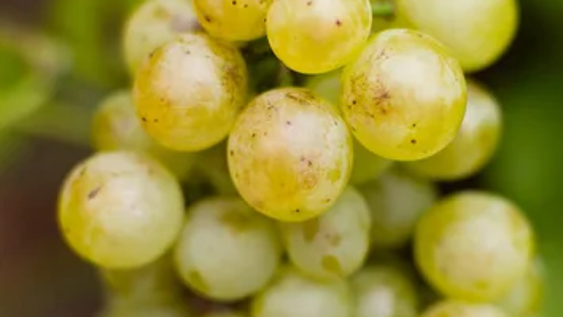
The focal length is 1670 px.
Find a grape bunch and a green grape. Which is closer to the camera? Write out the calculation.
Grape bunch: pixel (314, 266), depth ≈ 24.8 cm
Green grape: pixel (290, 155), depth ≈ 22.4 cm
Comparison: 22.4 < 24.8
Answer: green grape
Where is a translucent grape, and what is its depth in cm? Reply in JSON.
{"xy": [404, 96], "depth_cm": 22.5}
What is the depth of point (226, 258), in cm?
24.6
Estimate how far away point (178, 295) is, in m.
0.268
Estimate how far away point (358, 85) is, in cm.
22.8
